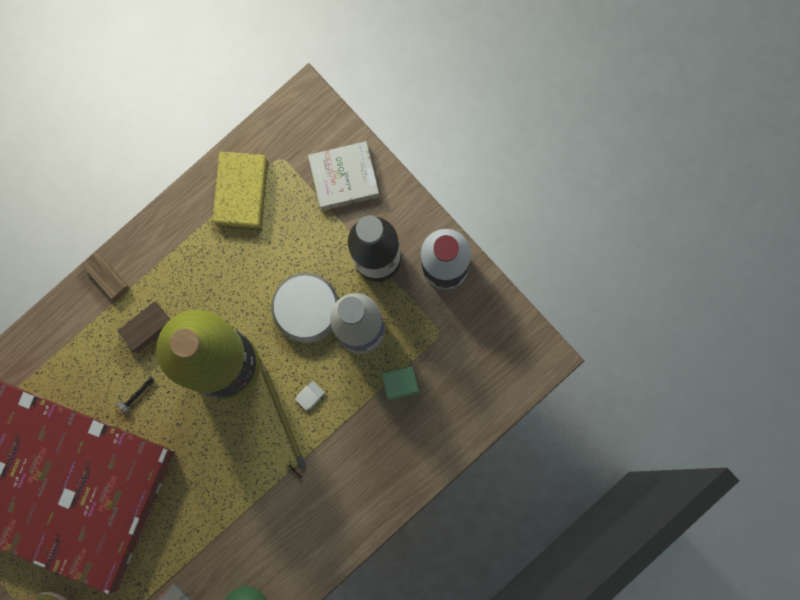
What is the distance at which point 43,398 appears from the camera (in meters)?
1.894

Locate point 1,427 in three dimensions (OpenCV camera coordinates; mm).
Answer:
(-488, 156, 1850)

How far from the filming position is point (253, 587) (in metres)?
1.848

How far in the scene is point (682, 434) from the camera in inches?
99.99

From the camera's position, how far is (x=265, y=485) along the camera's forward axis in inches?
74.32

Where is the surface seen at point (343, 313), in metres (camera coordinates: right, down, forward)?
(-0.063, 0.015, 1.678)

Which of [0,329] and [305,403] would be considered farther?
[0,329]

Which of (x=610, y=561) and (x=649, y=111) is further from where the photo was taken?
(x=649, y=111)

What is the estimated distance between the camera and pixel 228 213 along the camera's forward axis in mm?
1897

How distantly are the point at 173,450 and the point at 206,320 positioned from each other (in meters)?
0.296

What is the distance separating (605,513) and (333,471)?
0.548 meters

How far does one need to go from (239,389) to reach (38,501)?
11.02 inches

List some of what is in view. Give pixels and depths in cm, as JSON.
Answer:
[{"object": "sponge", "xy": [240, 190], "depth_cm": 190.0}, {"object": "pencil", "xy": [282, 416], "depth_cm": 189.0}]

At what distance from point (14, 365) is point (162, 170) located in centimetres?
76.9

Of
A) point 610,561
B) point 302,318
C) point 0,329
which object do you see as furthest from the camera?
point 0,329

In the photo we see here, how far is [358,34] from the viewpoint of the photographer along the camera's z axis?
2.635 m

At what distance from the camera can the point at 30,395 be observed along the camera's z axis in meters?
1.854

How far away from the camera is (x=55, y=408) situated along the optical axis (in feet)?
6.072
